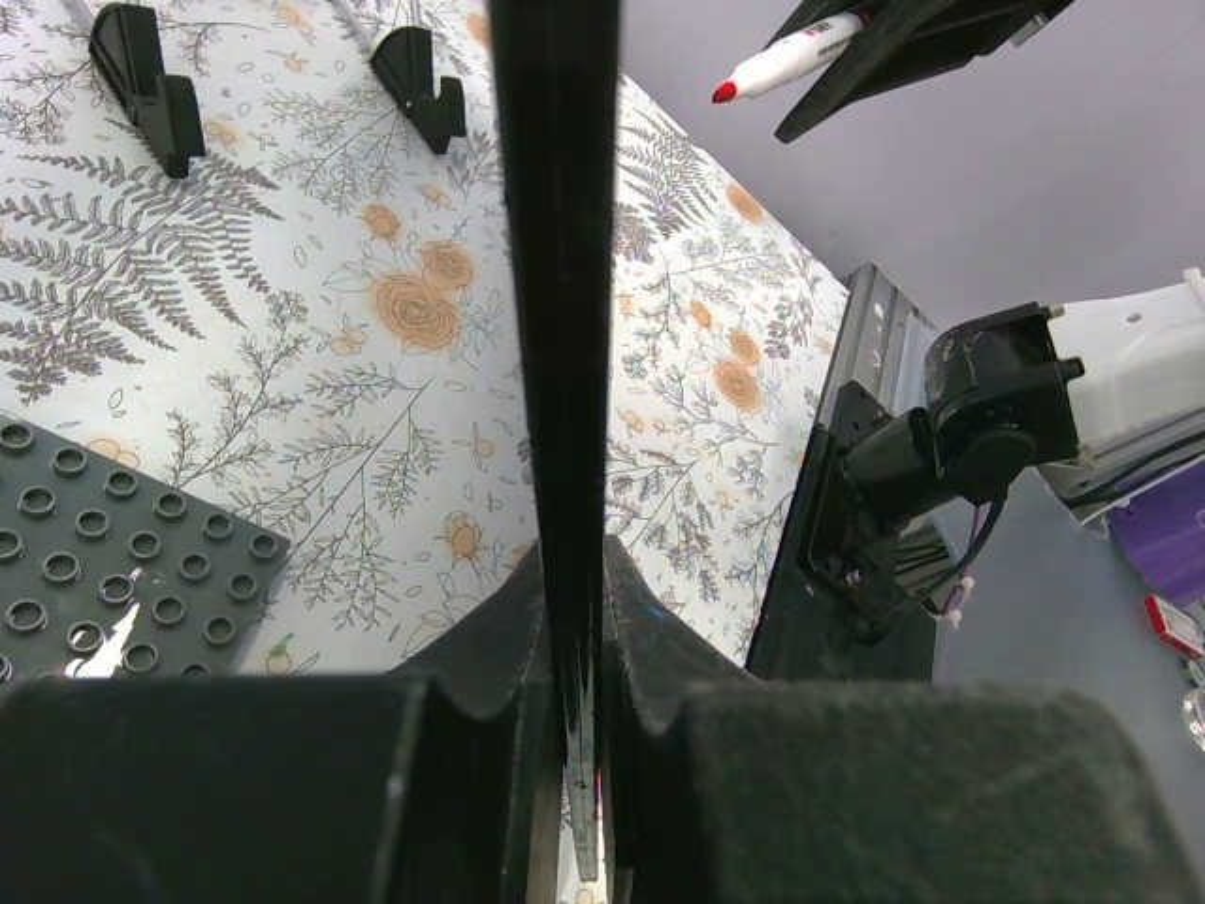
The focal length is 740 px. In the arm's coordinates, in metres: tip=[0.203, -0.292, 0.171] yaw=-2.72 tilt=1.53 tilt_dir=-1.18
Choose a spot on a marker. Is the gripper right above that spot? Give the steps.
Marker: pixel (821, 42)
Where the gripper would land: (346, 735)
Offset right in the picture ≈ 0.024 m
Offset up in the picture ≈ 0.114 m
Picture right, in the arm's axes = (cos(yaw), sin(yaw)) = (cos(-2.72), sin(-2.72)) = (-0.912, -0.409)
Picture up, in the arm's axes = (-sin(yaw), cos(yaw)) = (0.409, -0.912)
Move = offset right · picture right + offset up · picture up = 0.024 · (-0.912, -0.409) + 0.114 · (0.409, -0.912) = (0.025, -0.114) m
Target = tip + move = (0.203, -0.292) + (0.025, -0.114) = (0.228, -0.406) m
Length of the move = √(0.025² + (-0.114)²) = 0.117 m
Lined up (within 0.02 m)? 0.117 ≥ 0.02, so no
